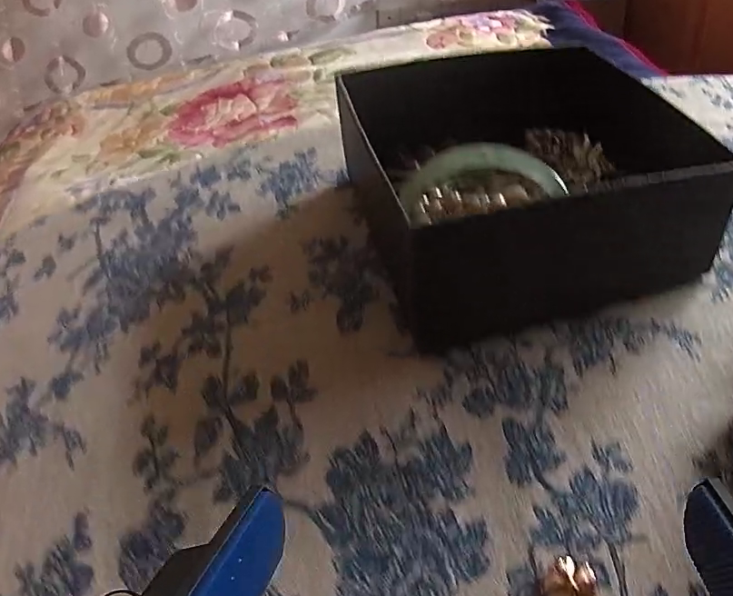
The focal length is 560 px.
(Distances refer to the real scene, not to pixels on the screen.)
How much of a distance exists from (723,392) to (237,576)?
0.538 ft

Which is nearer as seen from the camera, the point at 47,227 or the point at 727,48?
the point at 47,227

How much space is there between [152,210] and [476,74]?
0.183 metres

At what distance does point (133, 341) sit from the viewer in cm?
22.0

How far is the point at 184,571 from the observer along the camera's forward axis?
0.083 metres

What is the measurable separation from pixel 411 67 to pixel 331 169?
7.1 cm

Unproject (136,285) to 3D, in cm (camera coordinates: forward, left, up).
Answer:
(24.5, 10.8, 0.7)

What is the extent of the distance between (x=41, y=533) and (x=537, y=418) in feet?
0.582

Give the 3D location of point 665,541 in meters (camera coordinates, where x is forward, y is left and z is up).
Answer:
(0.131, -0.082, -0.069)

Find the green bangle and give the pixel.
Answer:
(481, 161)

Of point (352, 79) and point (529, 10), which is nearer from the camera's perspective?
point (352, 79)

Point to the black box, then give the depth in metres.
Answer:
[560,246], 0.169 metres

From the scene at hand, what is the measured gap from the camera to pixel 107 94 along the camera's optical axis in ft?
3.902

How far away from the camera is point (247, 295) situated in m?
0.229

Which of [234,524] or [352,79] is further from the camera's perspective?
[352,79]

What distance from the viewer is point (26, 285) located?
0.263 metres

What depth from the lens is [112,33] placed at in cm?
169.6

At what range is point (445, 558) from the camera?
140 millimetres

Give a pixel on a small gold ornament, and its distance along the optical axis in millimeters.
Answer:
(565, 588), 123 millimeters

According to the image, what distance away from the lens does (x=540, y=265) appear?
173mm
